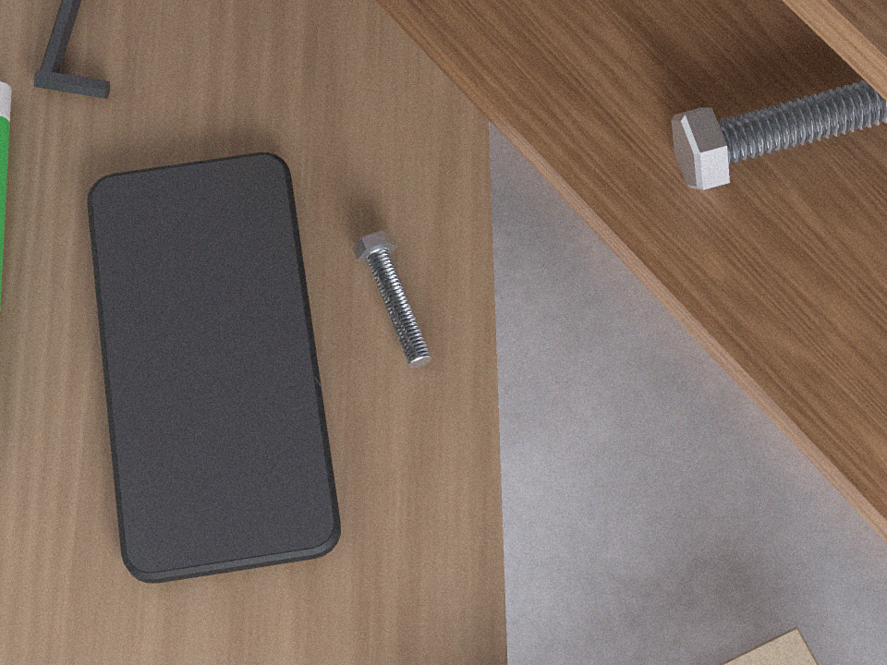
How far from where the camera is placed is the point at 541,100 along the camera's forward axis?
0.654 metres

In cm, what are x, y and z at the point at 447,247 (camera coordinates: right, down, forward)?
(0.1, -2.9, 64.9)

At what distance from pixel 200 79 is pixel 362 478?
15.7 cm

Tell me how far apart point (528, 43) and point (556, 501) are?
15.9 cm

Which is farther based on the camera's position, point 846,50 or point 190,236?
point 190,236

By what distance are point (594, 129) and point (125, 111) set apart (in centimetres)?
16.2

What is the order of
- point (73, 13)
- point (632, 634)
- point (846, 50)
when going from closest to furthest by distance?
point (846, 50) → point (632, 634) → point (73, 13)

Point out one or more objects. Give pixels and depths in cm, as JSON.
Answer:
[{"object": "phone", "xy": [211, 369], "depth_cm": 62.5}]

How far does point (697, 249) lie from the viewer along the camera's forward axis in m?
0.632

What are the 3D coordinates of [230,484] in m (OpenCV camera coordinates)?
(-0.067, 0.048, 0.610)

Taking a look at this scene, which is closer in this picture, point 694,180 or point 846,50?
point 846,50

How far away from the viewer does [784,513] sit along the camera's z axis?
2.010ft

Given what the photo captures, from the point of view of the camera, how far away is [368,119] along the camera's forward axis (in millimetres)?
668

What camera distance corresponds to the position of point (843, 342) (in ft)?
2.032

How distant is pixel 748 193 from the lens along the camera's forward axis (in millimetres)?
640

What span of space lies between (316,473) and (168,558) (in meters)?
0.053

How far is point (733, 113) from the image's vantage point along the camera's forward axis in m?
0.651

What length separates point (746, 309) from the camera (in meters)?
0.624
